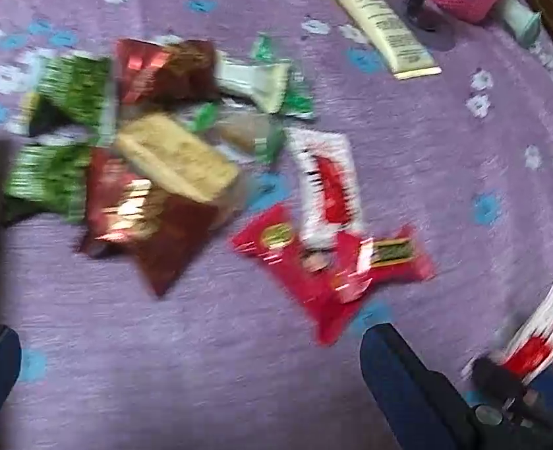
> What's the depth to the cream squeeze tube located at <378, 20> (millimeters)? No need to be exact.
288mm
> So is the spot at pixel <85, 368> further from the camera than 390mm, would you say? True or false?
false
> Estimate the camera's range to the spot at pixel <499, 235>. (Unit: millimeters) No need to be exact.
249mm
